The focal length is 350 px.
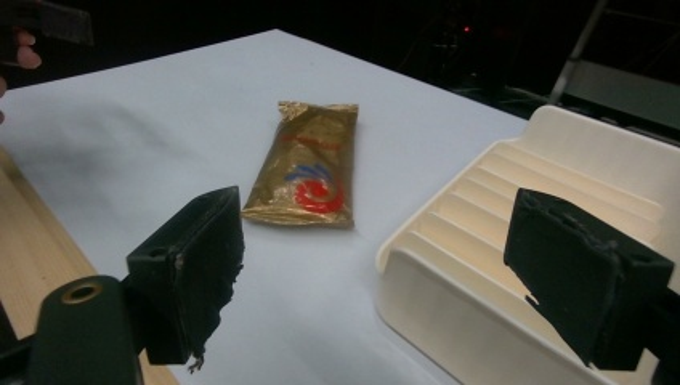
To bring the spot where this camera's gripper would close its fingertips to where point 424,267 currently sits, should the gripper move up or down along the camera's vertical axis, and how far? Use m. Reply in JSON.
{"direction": "down", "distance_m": 0.030}

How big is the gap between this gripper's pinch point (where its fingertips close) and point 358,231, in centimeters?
19.4

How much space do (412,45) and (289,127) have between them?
1.41m

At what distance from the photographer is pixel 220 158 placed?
0.38 m

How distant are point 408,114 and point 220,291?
43.0cm

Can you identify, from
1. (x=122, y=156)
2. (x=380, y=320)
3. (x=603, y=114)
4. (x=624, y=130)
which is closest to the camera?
(x=380, y=320)

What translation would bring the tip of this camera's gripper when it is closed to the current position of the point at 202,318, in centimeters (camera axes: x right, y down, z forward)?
(-3.8, 2.1, -3.7)

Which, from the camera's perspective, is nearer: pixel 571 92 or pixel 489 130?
pixel 489 130

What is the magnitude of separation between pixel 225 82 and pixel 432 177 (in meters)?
0.34

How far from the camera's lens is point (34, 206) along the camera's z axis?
319 millimetres

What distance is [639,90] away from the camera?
4.495ft

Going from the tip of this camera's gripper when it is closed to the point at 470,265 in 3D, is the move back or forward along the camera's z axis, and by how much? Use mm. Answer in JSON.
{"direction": "forward", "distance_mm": 87}

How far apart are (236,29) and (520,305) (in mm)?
1381

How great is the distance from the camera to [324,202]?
0.994ft

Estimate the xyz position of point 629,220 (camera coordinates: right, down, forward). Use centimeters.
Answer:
(20.9, 2.1, 25.0)

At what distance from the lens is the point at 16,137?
15.08 inches

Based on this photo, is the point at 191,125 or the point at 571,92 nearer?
the point at 191,125

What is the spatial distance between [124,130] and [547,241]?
17.75 inches

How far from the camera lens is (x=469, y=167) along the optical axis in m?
0.30

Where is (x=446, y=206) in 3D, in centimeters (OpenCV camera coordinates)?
(8.0, 1.0, 26.0)

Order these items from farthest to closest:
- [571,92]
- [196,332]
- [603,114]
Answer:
[603,114] → [571,92] → [196,332]

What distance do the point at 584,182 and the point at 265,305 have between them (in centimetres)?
26.7

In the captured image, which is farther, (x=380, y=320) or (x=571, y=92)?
(x=571, y=92)

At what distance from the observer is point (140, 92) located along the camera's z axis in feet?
1.57

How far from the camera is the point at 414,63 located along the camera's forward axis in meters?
1.66

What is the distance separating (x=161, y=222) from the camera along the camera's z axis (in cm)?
30.1

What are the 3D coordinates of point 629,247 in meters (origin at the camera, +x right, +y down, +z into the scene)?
(0.051, 0.010, 0.061)
